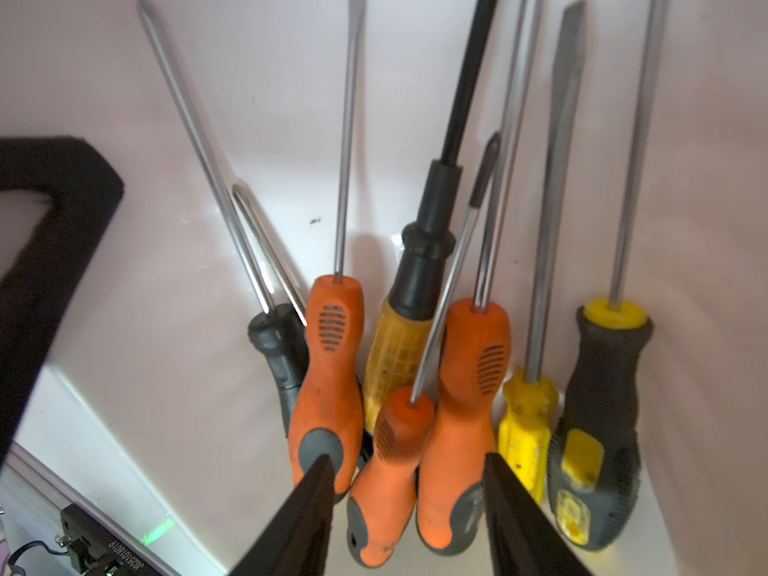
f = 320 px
Does the orange-handled screwdriver near (489,349) appear on the left or right relative to the tool tip?
right
Shift the hand to face the big orange screwdriver near (380,500): how much over and up or down?
1.4 cm to the left, then 3.2 cm down
how much further forward from the fingertips to the big orange screwdriver near (380,500)
1.2 cm
Would you say the long-shafted screwdriver near (595,461) is less than 9 cm from the gripper's fingertips?
yes
Vertical misalignment, gripper frame, to the orange-handled screwdriver near (489,349): how much and which way?
2.4 cm up
The orange-handled screwdriver near (489,349) — depth?
10.5 cm
